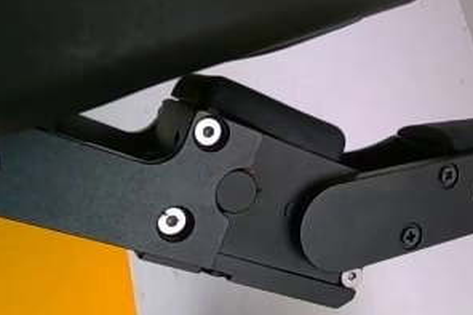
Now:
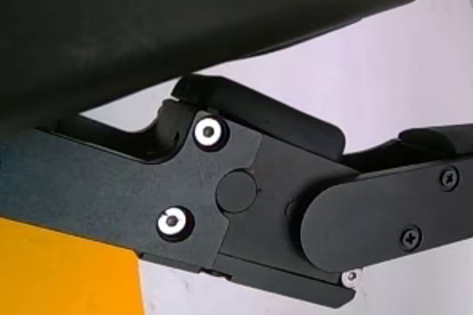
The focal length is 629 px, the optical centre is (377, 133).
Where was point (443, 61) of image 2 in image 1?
[433, 57]
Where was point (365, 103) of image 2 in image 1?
[354, 97]
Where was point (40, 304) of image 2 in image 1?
[30, 284]
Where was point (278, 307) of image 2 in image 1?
[268, 297]
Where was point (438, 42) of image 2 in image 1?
[428, 38]
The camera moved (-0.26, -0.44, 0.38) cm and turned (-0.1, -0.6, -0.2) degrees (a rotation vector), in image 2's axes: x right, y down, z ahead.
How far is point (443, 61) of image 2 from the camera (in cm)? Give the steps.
In image 1: (433, 57)
Lens distortion: small
With the camera's turn undone = (433, 57) rotated by (0.1, 0.6, 0.2) degrees = (440, 56)
Shift in y = 56 - 61 = -5 px, too small to triangulate
Depth ≈ 55.6 cm
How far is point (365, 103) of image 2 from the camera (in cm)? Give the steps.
In image 1: (354, 97)
Lens distortion: small
With the camera's turn undone = (354, 97) rotated by (0.1, 0.6, 0.2) degrees = (361, 96)
Shift in y = 96 - 103 = -7 px, too small to triangulate
Depth ≈ 42.3 cm
